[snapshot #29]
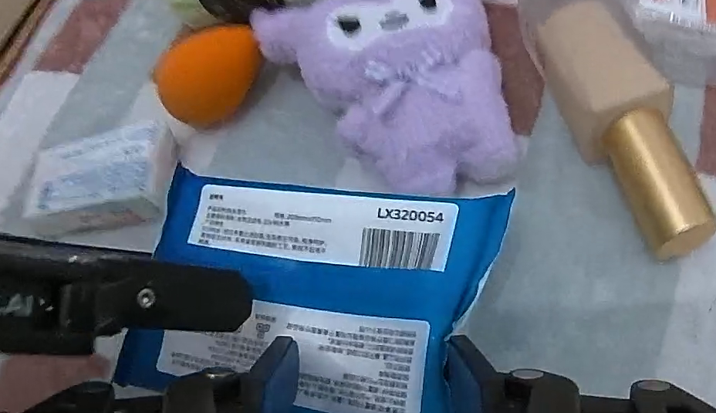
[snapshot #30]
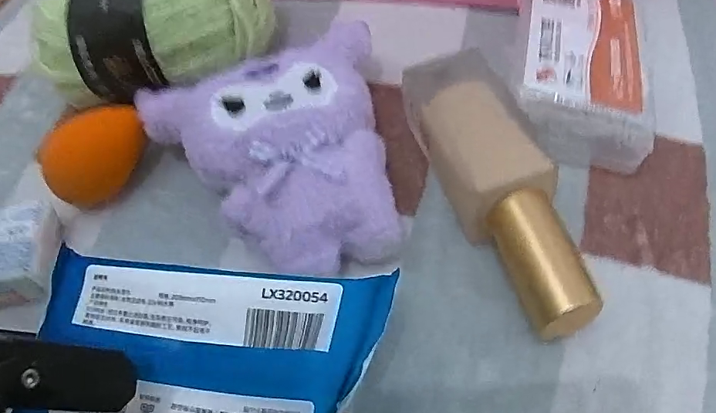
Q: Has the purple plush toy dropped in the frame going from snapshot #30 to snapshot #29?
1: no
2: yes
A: 1: no
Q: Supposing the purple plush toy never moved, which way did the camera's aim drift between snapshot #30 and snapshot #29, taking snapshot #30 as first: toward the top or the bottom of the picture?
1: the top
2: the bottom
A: 2: the bottom
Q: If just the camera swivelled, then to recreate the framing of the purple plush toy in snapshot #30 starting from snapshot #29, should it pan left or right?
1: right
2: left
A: 1: right
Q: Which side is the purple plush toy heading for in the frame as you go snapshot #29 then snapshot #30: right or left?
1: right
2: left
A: 2: left
